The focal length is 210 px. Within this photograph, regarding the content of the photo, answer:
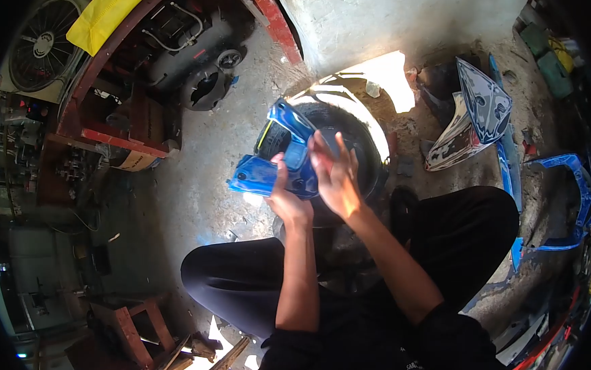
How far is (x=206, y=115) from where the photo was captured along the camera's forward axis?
3.004 feet

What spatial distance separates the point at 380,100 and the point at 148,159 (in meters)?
1.072

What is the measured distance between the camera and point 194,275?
309mm

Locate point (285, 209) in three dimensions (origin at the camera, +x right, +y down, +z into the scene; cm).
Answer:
(-1.7, 4.1, 34.6)

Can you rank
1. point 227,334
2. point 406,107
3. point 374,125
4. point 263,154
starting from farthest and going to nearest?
point 227,334
point 406,107
point 263,154
point 374,125

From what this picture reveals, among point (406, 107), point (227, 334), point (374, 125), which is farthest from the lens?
point (227, 334)

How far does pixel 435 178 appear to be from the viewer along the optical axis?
622mm

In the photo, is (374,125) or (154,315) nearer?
(374,125)

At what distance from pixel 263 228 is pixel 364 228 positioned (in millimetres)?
527

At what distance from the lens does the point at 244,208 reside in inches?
32.44

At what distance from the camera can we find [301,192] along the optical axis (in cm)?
38.8

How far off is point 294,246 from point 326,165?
15.3cm

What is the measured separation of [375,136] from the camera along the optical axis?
1.532ft

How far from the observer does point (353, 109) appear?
48.4cm

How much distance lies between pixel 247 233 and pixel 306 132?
0.548 metres

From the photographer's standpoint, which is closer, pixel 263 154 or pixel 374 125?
pixel 374 125

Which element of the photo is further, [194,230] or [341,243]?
[194,230]

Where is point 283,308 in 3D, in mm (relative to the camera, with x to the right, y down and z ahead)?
(-22, 226, 335)

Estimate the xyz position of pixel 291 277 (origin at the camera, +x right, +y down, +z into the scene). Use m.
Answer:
(-0.007, 0.162, 0.342)

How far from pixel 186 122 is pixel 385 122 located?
0.956 meters

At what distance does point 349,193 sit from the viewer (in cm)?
34.4

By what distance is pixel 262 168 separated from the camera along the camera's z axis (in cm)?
36.1

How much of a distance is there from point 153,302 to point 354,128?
115.5 centimetres
